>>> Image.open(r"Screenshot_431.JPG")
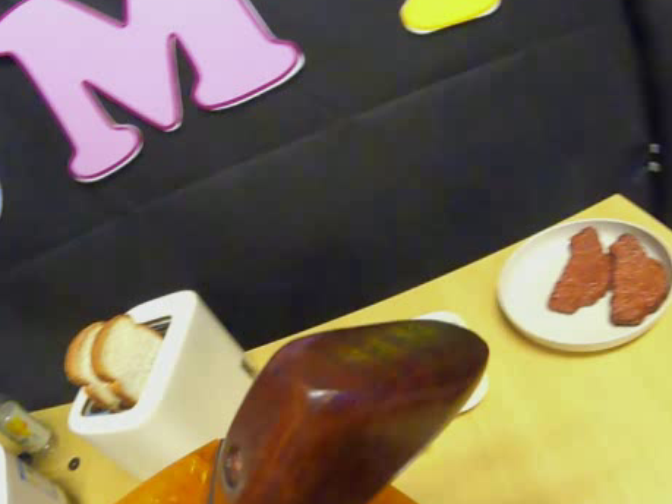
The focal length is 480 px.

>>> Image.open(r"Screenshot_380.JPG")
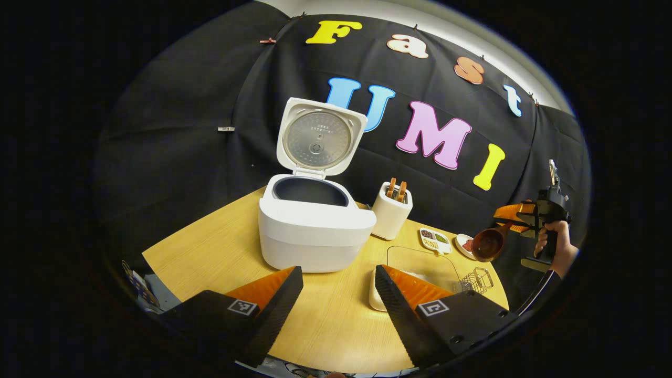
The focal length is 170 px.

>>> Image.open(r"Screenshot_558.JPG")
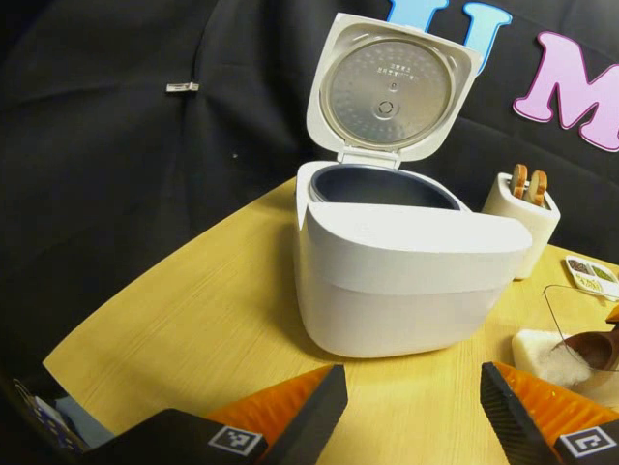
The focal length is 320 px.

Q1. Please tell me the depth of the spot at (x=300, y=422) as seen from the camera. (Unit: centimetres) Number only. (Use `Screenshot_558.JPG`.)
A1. 9.6

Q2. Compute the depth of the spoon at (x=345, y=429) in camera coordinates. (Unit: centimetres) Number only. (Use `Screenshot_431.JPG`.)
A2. 6.2

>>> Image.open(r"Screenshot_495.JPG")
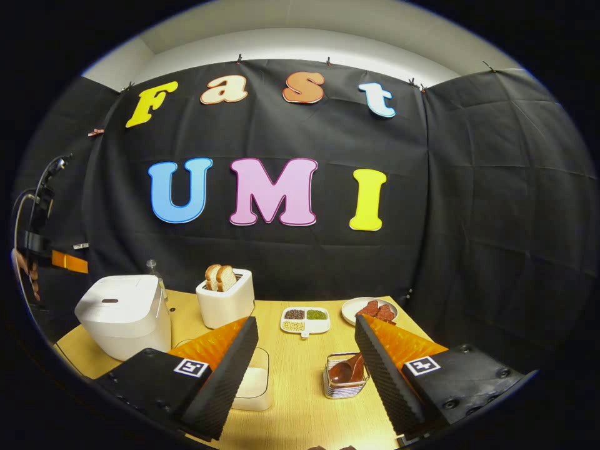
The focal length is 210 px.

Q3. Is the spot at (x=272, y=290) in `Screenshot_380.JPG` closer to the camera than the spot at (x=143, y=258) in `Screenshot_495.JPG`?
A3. yes

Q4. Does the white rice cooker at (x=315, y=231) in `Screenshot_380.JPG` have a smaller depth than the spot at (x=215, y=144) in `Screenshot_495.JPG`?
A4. yes

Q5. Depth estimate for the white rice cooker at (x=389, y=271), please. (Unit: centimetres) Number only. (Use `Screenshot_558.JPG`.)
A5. 23.2

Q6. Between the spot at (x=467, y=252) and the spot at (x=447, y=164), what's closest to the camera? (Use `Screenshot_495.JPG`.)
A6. spot at (x=467, y=252)

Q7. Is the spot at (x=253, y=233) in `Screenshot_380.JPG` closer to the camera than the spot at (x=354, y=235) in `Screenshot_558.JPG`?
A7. no

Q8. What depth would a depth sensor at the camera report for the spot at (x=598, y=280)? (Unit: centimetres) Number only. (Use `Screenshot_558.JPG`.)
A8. 44.8

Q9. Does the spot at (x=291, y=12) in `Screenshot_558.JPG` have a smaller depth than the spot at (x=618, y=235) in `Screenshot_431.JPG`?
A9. no

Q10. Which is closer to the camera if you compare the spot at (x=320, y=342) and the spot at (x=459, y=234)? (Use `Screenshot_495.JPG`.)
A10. spot at (x=320, y=342)

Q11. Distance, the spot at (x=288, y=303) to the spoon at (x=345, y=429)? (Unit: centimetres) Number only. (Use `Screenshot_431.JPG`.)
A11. 65.9

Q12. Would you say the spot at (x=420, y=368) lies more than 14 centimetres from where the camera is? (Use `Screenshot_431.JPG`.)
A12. no

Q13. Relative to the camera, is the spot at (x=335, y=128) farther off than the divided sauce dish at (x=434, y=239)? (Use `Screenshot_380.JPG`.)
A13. no

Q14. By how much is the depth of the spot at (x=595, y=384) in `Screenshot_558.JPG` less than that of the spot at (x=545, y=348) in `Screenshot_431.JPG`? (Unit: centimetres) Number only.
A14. 23.2

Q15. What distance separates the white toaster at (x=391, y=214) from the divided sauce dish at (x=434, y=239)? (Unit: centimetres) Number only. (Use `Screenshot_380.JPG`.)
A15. 28.9

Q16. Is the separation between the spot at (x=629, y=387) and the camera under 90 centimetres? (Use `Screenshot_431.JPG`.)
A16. yes

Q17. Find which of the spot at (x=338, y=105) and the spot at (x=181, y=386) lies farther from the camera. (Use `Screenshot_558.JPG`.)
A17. spot at (x=338, y=105)

